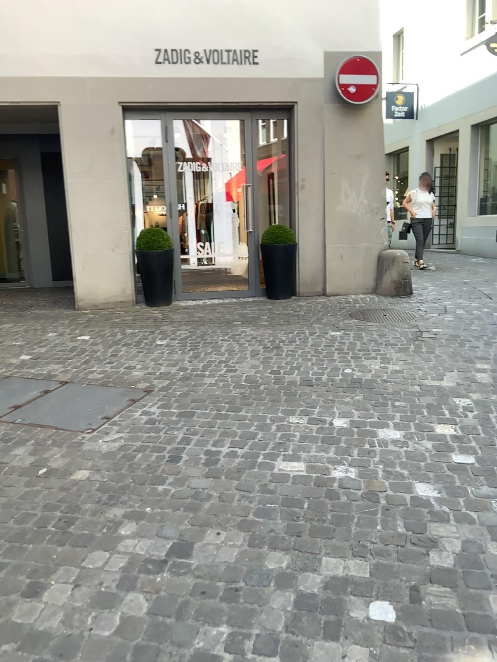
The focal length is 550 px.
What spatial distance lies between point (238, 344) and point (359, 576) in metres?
2.95

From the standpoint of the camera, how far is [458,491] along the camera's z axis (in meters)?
2.42

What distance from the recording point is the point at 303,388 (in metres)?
3.73

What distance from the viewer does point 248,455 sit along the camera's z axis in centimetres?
283

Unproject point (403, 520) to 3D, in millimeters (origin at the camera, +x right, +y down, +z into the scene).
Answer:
(626, 774, 2236)

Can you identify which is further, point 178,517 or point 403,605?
point 178,517

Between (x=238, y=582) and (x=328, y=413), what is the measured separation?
152 cm

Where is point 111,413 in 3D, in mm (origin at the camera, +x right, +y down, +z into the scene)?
(-858, 526, 3424)

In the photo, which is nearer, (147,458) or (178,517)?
(178,517)

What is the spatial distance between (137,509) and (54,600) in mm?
560

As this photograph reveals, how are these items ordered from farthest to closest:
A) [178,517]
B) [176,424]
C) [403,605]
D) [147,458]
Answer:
[176,424] → [147,458] → [178,517] → [403,605]

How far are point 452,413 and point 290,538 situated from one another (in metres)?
1.53

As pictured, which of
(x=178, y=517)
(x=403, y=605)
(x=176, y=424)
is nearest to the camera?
(x=403, y=605)

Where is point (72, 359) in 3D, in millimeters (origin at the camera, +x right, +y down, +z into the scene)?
(-1440, 247, 4484)

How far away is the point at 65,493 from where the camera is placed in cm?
253

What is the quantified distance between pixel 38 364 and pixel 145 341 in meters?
0.92

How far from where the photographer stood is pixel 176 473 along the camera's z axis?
2.67 m

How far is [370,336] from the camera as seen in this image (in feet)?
16.0

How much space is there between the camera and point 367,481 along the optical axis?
254 cm

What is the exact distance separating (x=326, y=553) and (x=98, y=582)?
32.5 inches

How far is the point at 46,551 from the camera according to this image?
7.00 ft

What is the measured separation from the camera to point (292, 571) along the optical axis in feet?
6.43
